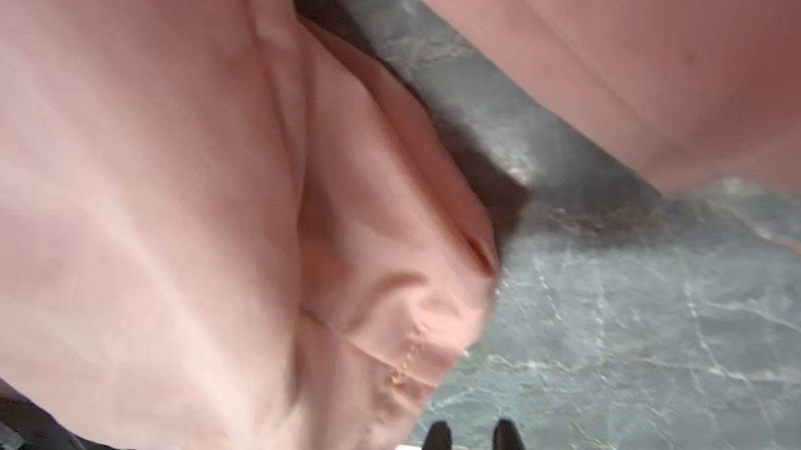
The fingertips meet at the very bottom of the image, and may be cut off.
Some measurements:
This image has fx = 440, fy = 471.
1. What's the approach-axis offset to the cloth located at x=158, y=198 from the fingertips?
1.5 centimeters
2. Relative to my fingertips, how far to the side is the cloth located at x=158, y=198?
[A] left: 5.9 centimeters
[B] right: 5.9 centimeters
A
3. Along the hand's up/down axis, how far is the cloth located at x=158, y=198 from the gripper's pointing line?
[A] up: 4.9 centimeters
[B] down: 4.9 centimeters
A
